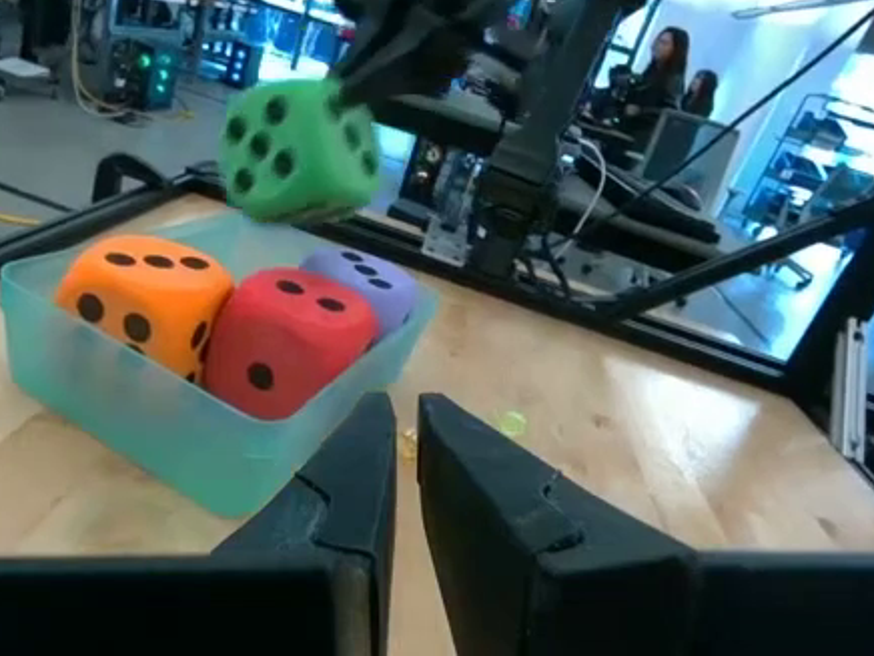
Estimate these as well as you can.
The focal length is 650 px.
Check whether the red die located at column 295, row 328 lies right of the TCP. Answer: nope
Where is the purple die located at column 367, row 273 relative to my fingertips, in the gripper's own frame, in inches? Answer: 0.2 in to the right, then 3.3 in down, then 13.6 in forward
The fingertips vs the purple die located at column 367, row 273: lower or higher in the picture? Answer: lower
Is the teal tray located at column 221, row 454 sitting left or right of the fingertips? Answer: left
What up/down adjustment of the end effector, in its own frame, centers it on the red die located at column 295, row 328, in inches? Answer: 3.1 in down
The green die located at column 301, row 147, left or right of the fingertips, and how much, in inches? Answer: 1.4 in to the left
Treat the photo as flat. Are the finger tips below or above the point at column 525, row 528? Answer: above
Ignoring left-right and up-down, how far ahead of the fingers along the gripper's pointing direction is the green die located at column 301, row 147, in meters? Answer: 0.292 m
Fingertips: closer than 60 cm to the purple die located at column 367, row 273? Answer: yep
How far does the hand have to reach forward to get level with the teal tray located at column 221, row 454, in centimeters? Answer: 17.0 cm
